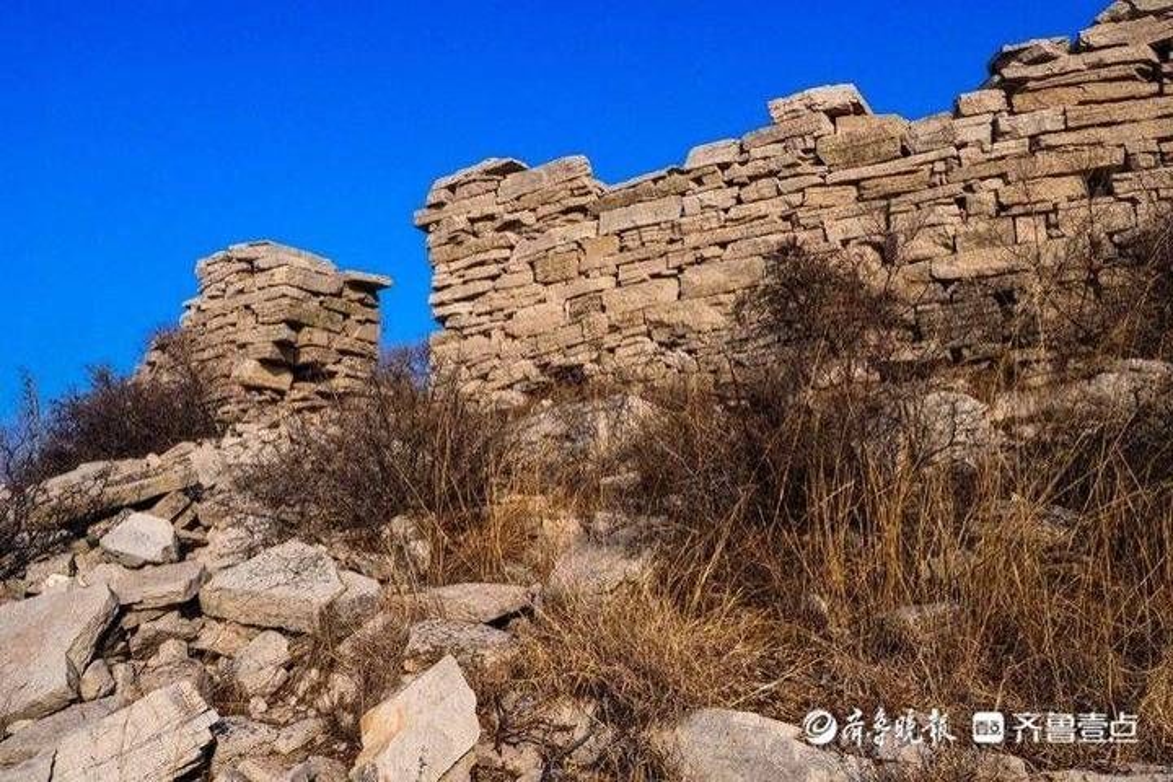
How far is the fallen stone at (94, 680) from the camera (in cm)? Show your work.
Opposite edges: (96, 659), (96, 699)
Real size ≈ 14.1 cm
Size in the image = 699 - 659 = 40 px
Focal length ≈ 830 px
Depth = focal length × real size / size in the image = 830 × 14.1 / 40 = 292.6 cm
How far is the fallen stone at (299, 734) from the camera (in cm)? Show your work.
Opposite edges: (273, 748), (325, 722)
Real size ≈ 17.7 cm
Size in the image = √((325 - 273)² + (748 - 722)²) = 58 px
Depth = focal length × real size / size in the image = 830 × 17.7 / 58 = 253.3 cm
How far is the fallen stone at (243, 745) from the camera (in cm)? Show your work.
Opposite edges: (215, 737), (277, 737)
Real size ≈ 19.0 cm
Size in the image = 277 - 215 = 62 px
Depth = focal length × real size / size in the image = 830 × 19.0 / 62 = 254.4 cm
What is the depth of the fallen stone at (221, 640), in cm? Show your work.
Opposite edges: (191, 646), (258, 630)
Real size ≈ 26.5 cm
Size in the image = √((258 - 191)² + (646 - 630)²) = 69 px
Depth = focal length × real size / size in the image = 830 × 26.5 / 69 = 318.8 cm
